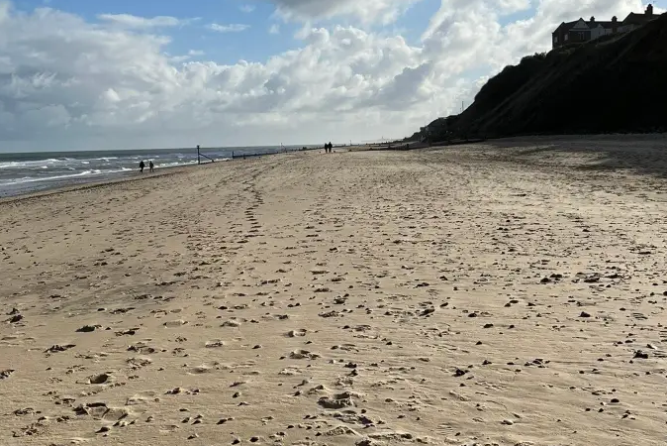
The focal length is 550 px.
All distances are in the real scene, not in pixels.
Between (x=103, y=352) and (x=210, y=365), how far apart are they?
129cm

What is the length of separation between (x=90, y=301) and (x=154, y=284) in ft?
3.15

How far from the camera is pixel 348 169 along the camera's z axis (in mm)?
30030

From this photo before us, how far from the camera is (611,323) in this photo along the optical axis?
5576mm

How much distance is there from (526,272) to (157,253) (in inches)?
261

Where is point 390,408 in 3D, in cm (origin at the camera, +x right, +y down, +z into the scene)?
(41, 134, 403)

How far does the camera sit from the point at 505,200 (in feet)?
48.9

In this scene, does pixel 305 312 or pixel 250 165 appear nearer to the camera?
pixel 305 312

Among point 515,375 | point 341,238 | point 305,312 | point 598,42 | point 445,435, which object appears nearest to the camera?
point 445,435

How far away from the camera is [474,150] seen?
41463 millimetres

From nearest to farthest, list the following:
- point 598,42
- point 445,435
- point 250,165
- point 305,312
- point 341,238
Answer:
1. point 445,435
2. point 305,312
3. point 341,238
4. point 250,165
5. point 598,42

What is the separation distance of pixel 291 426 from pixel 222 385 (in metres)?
0.96

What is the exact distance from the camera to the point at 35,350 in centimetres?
564

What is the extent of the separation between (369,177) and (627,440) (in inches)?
831

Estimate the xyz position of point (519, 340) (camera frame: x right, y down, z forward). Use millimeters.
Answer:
(1728, 1094, 5240)

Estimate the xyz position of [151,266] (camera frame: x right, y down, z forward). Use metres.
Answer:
(-3.13, 0.74, 9.40)

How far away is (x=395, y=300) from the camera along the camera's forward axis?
22.0ft

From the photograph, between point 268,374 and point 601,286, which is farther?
point 601,286

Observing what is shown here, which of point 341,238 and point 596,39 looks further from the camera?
point 596,39

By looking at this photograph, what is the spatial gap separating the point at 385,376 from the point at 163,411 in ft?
5.83

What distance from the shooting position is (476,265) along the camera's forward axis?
817cm

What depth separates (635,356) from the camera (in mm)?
4757

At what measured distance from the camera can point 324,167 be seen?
1347 inches
